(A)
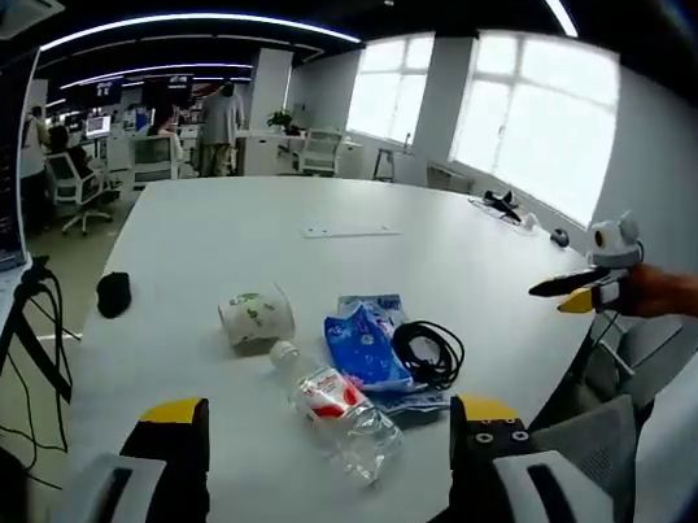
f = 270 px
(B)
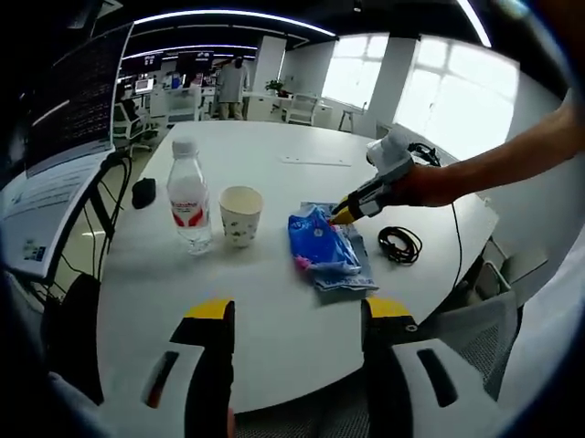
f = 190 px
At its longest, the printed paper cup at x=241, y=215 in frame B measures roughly 0.097 m.
